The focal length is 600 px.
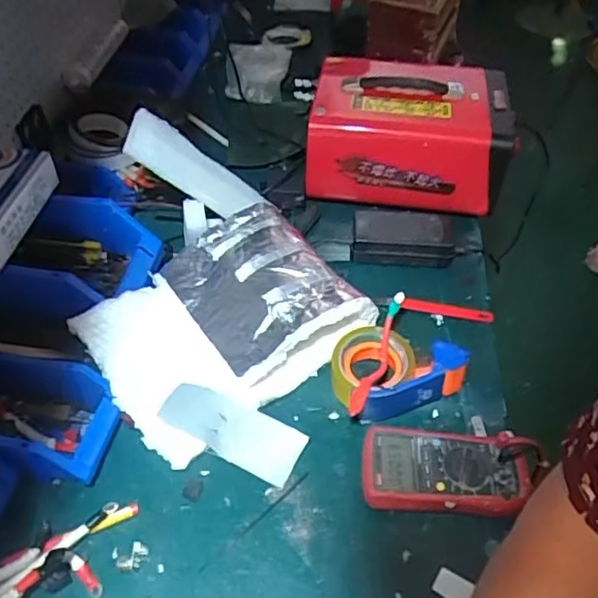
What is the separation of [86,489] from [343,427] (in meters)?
0.300

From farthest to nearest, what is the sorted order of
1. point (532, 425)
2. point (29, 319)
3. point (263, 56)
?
point (532, 425)
point (263, 56)
point (29, 319)

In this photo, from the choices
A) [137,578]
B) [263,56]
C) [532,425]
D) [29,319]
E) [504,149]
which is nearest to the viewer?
[137,578]

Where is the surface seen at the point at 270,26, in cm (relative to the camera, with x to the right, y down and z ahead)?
(-6.6, -63.1, 138.1)

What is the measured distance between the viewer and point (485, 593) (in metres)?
0.367

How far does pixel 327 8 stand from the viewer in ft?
4.857

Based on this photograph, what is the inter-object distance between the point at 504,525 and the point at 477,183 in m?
0.511

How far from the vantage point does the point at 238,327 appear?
72.7 centimetres

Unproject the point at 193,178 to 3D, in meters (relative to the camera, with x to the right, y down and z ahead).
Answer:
(-0.144, -0.165, 0.815)

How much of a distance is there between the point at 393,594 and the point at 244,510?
0.574ft

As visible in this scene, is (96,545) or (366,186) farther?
(366,186)

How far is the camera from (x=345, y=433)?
717 mm

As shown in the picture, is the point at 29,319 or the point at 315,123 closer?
the point at 29,319

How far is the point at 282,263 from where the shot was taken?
764mm

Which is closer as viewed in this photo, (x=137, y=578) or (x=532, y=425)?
(x=137, y=578)

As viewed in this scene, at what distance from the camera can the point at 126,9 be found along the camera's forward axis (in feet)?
4.268

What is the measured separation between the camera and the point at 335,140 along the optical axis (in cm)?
88.5

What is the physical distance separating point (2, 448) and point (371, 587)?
40.5 centimetres

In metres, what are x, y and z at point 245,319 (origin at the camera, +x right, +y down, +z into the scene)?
(-0.066, 0.024, 0.728)

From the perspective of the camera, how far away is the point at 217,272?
2.567 ft

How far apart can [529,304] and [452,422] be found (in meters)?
1.745

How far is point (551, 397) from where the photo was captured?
239.2cm

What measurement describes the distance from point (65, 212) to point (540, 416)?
2.105m
